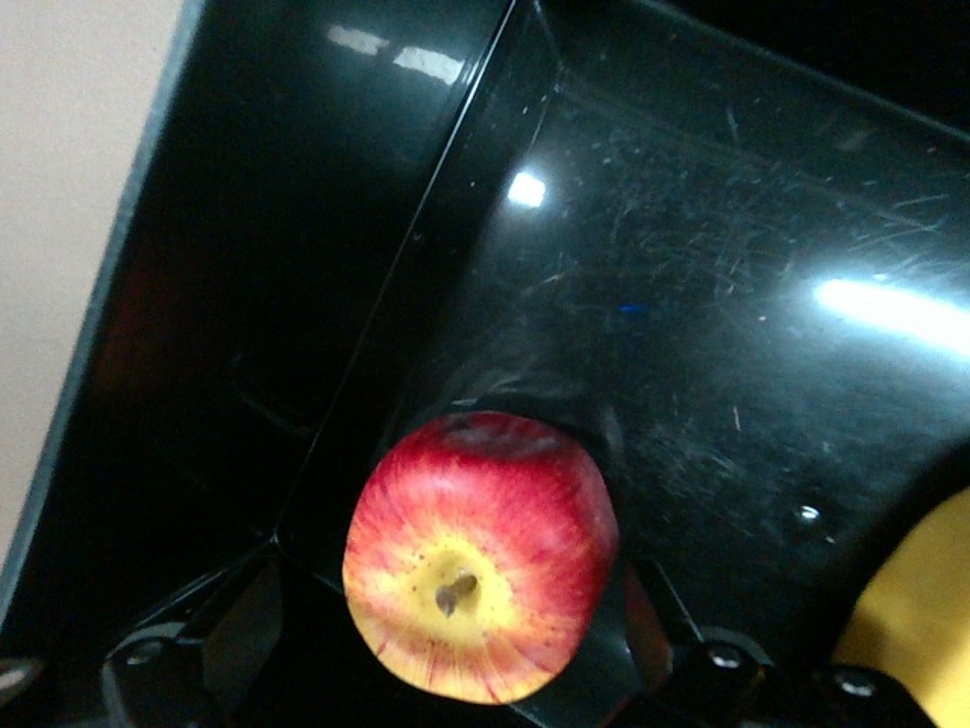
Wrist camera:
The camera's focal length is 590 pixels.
What lateral and vertical jog brings the TCP onto the line toward the apple located at (481, 554) in inches? Positive means left and down.
Answer:
[-0.3, -1.0]
Find: distance between gripper tips and the banana located at (917, 622). Use inches.
Answer:
4.7
